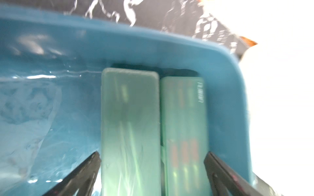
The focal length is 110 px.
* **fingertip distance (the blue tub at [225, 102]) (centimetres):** 10.8
